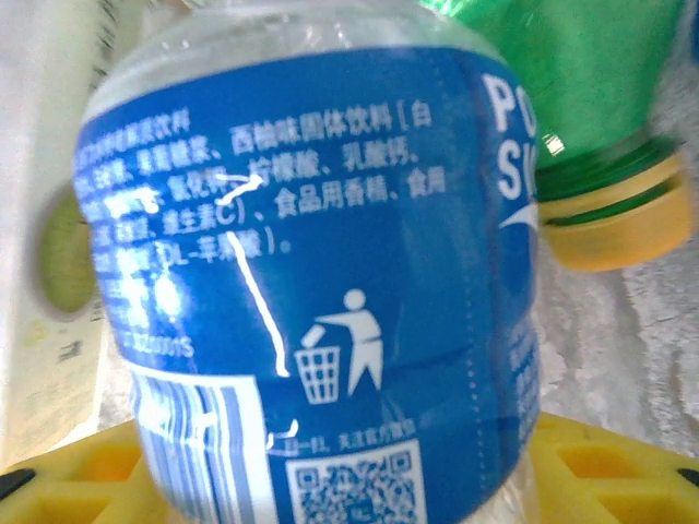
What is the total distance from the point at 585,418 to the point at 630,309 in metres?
0.035

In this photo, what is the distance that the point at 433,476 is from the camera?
53 millimetres

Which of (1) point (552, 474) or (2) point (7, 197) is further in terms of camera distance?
(2) point (7, 197)

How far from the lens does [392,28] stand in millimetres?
56

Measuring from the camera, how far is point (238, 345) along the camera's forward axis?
0.168 feet

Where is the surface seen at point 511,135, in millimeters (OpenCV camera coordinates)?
(23, -18, 60)

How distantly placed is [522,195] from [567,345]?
0.267ft

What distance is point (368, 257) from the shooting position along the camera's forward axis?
0.167 feet

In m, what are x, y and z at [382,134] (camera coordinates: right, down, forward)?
(0.004, -0.015, 0.051)

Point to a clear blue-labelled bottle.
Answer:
(317,273)

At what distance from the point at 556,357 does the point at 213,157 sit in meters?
0.115

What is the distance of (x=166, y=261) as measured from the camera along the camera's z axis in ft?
0.173

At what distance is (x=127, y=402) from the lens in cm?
11.5

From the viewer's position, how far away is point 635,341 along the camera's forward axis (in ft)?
0.413

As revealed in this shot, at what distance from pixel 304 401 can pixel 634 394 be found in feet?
0.399

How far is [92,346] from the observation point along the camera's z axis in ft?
0.331

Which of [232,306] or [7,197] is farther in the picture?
[7,197]

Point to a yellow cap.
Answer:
(625, 231)
